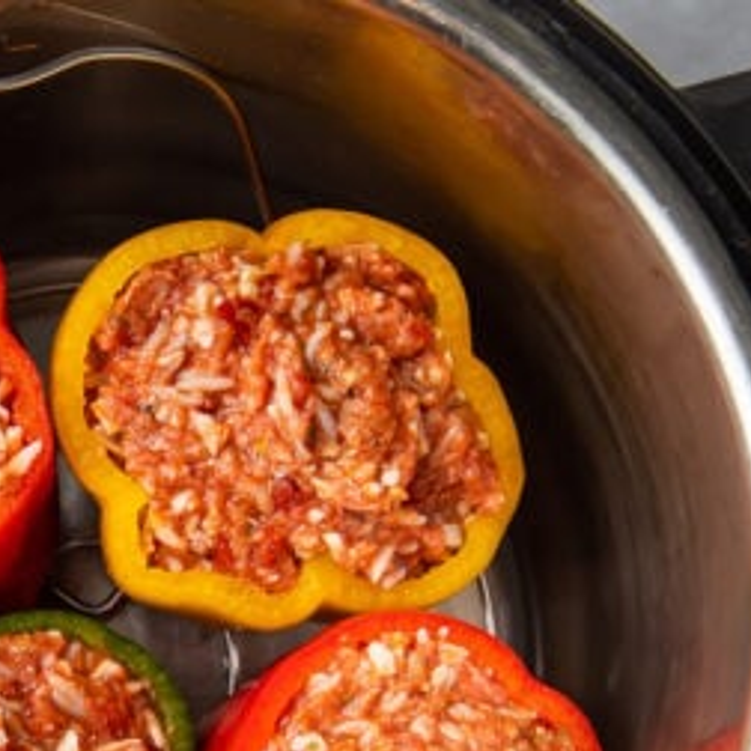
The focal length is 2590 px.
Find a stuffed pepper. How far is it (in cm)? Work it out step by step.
Location: (284, 418)
Opposite edges: (58, 335), (511, 508)
Apparent span = √((511 - 58)² + (508 - 335)²) = 485 px
Physical span ≈ 8.3 cm
Depth = focal length · physical span / apparent span = 2590 · 8.3 / 485 = 44.3 cm
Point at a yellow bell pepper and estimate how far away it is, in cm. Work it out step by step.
Location: (320, 567)
Opposite edges: (52, 371), (517, 502)
Apparent span = √((517 - 52)² + (502 - 371)²) = 483 px
Physical span ≈ 8.3 cm
Depth = focal length · physical span / apparent span = 2590 · 8.3 / 483 = 44.5 cm
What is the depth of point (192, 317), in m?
0.442
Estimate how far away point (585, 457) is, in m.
0.465
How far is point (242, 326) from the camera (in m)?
0.442
